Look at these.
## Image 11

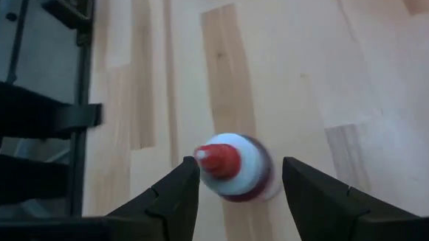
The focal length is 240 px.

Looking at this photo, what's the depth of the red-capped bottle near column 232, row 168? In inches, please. 4.6
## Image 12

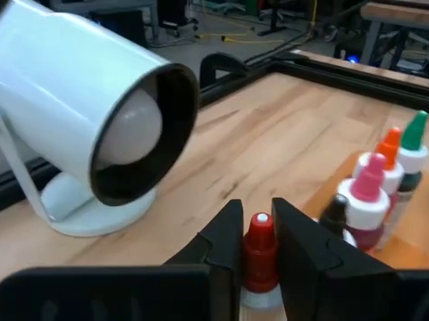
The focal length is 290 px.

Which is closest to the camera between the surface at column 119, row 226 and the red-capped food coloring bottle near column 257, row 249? red-capped food coloring bottle near column 257, row 249
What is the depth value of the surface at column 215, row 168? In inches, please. 13.1
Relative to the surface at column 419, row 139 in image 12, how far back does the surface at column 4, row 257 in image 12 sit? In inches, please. 2.2
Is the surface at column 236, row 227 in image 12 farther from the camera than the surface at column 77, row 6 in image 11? no
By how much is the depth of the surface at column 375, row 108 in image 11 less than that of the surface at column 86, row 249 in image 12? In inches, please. 2.5
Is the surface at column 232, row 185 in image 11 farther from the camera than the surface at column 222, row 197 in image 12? no
